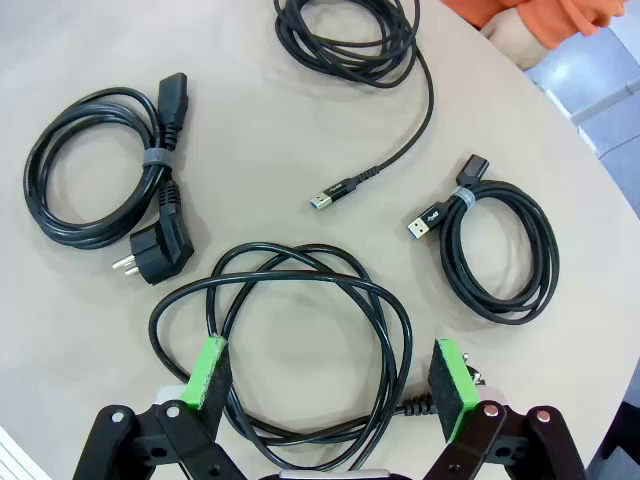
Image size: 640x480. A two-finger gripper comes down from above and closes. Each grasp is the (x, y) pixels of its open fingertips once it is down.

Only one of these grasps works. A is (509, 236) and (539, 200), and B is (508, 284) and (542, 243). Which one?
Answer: A

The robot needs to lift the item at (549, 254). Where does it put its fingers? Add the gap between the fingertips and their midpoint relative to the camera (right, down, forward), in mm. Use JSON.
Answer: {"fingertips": [[446, 308], [478, 268]], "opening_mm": 44, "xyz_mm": [112, 31, 273]}

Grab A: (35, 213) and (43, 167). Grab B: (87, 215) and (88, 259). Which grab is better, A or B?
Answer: B

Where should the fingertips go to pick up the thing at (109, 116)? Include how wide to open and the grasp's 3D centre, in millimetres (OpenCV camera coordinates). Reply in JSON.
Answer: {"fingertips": [[119, 167], [217, 209]], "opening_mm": 84, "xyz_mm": [-111, -44, 242]}

